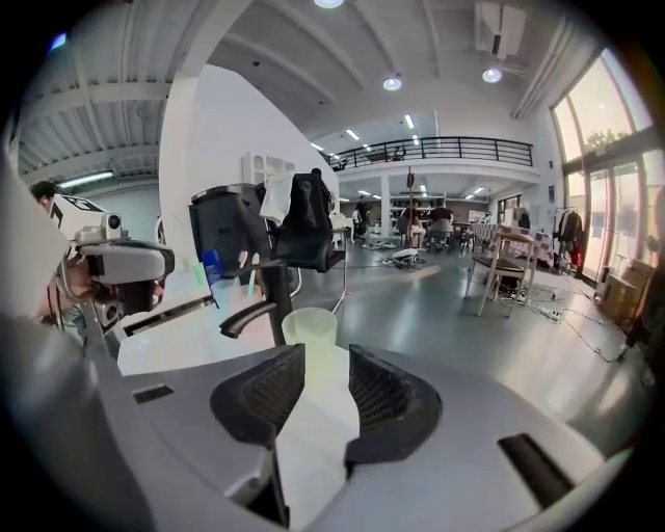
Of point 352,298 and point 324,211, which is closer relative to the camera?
point 324,211

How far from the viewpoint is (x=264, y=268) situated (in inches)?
8.40

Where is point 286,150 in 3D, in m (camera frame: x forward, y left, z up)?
(2.576, 0.827, 2.357)

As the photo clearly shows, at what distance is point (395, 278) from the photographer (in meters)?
1.87

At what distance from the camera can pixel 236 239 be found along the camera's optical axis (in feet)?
3.51

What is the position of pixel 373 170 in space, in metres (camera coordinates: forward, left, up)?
(4.966, -1.615, 3.574)

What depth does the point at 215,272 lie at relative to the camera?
0.40m

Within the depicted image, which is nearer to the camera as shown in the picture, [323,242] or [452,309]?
[323,242]

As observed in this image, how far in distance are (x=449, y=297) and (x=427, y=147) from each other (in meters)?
5.67

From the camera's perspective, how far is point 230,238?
1.05 meters

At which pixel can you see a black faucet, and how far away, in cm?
(275, 294), 22.5 cm

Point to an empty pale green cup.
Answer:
(310, 326)

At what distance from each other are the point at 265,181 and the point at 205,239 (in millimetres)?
773

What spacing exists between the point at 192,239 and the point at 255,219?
60.3cm

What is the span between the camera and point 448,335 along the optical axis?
33.99 inches

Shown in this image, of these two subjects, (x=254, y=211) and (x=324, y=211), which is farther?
(x=254, y=211)

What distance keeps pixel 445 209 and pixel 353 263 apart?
7.524 feet

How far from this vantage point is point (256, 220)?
3.847 feet

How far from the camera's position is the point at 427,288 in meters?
1.55
